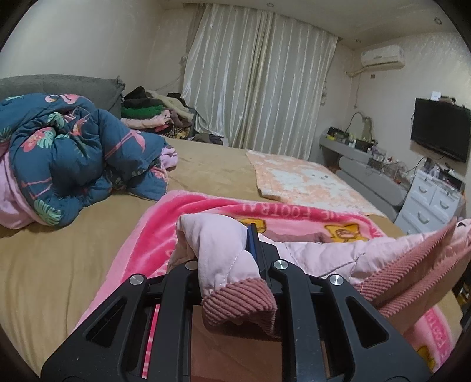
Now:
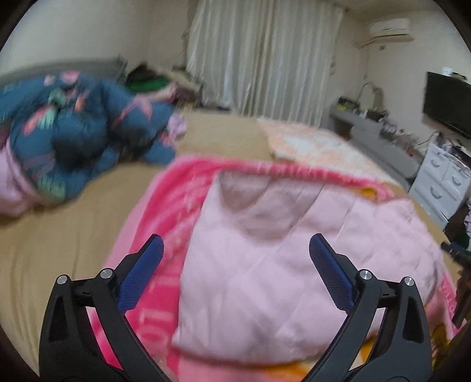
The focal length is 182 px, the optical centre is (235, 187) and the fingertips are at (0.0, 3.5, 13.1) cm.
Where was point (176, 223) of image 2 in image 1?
[166, 259]
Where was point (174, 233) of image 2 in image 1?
[163, 268]
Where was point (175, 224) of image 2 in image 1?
[165, 259]
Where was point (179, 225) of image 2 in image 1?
[168, 261]
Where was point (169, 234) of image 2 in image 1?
[158, 269]
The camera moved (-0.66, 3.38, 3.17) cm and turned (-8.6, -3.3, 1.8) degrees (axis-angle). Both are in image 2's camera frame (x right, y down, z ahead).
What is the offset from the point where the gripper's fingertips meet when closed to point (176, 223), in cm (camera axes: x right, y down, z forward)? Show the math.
Match in image 1: (166, 259)
Lens distortion: too large to triangulate
Depth by eye ≈ 36.5 cm
Right of the camera ≈ -12.5 cm
Down from the camera ≈ 7.7 cm
Offset = (right, down, depth) - fingertips = (-12.5, 7.7, 36.5) - (0.0, 3.5, 13.1) = (-12.5, 4.2, 23.4) cm
If I closed now, would that point be between the fingertips? no
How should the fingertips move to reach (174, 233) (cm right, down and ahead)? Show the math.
Match in image 1: (163, 268)
Lens distortion: too large to triangulate
Depth by eye ≈ 33.4 cm
Right of the camera ≈ -11.9 cm
Down from the camera ≈ 9.1 cm
Offset = (right, down, depth) - fingertips = (-11.9, 9.1, 33.4) - (0.0, 3.5, 13.1) = (-11.9, 5.6, 20.3) cm
If I closed now, would that point be between the fingertips? no
